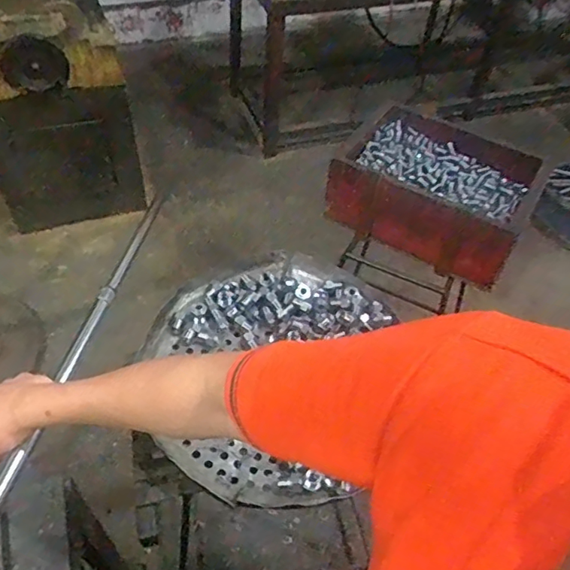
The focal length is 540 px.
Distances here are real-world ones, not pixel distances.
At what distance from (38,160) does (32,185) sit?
11.0 centimetres

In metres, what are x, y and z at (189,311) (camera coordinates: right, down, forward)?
(-0.144, 0.040, 0.818)

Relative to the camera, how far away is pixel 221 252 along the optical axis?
204.1 centimetres

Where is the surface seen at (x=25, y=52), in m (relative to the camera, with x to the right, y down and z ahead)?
(-0.670, -0.600, 1.398)

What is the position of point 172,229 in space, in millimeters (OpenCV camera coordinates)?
(-391, -192, 1886)

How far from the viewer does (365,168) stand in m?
1.044

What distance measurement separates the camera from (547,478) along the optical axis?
0.231 metres

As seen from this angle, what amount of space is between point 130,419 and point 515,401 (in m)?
0.334

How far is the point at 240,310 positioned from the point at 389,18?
188.9 centimetres

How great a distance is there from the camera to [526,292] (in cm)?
192.3

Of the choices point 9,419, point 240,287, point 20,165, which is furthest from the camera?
point 20,165

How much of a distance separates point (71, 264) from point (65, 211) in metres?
0.238

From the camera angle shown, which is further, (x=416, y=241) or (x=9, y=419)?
(x=416, y=241)

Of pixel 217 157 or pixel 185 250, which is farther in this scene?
pixel 217 157

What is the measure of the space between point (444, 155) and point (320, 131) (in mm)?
1507

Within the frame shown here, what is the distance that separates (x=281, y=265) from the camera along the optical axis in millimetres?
881

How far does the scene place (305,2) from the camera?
81.54 inches

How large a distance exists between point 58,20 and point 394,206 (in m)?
1.108

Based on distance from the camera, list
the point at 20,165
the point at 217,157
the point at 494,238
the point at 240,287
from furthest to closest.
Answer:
the point at 217,157, the point at 20,165, the point at 494,238, the point at 240,287

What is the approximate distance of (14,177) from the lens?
1.845m

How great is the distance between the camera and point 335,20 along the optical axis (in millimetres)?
2229

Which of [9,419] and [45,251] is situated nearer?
[9,419]

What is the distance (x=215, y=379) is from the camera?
43.3cm
